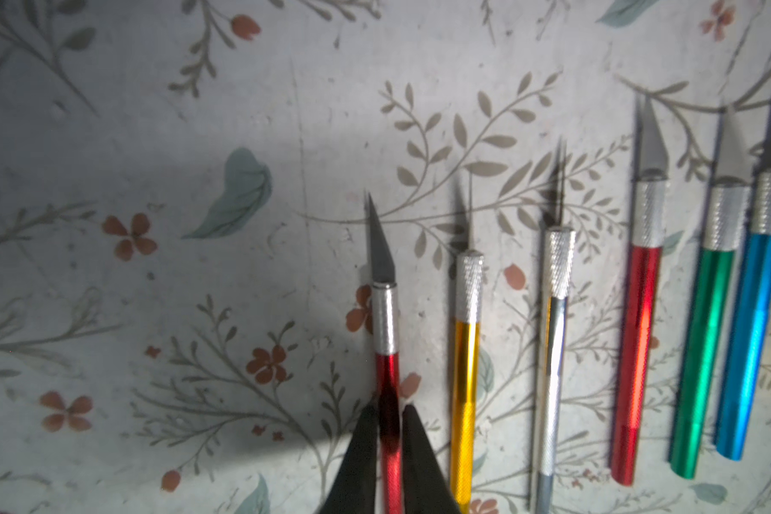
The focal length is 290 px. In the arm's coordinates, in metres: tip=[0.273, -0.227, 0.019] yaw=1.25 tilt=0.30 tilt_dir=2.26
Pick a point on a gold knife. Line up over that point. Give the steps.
Gold knife: pixel (464, 378)
Going straight down, the gripper lands at: (386, 419)
Error right in the image ≈ 0.025 m
Error up in the image ≈ 0.015 m
Image right, in the arm's axes = (cos(yaw), sin(yaw)) = (cos(1.25), sin(1.25)) = (0.315, 0.949)
Image up, in the arm's axes = (-sin(yaw), cos(yaw)) = (-0.949, 0.315)
Move = error right · image right + error up · image up = 0.025 · (0.315, 0.949) + 0.015 · (-0.949, 0.315) = (-0.006, 0.028) m
Target = tip + move = (0.273, -0.227) + (-0.006, 0.028) = (0.267, -0.199) m
Length of the move = √((-0.006)² + 0.028²) = 0.029 m
Lined up before the move (within 0.02 m)? 0.029 ≥ 0.02, so no
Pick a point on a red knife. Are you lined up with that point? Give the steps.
Red knife: pixel (387, 378)
Going straight down, the gripper lands at: (386, 419)
Error right in the image ≈ 0.000 m
Error up in the image ≈ 0.016 m
Image right, in the arm's axes = (cos(yaw), sin(yaw)) = (cos(1.25), sin(1.25)) = (0.315, 0.949)
Image up, in the arm's axes = (-sin(yaw), cos(yaw)) = (-0.949, 0.315)
Move = error right · image right + error up · image up = 0.000 · (0.315, 0.949) + 0.016 · (-0.949, 0.315) = (-0.015, 0.005) m
Target = tip + move = (0.273, -0.227) + (-0.015, 0.005) = (0.258, -0.222) m
Length of the move = √((-0.015)² + 0.005²) = 0.016 m
Lined up (within 0.02 m)? 0.016 < 0.02, so yes
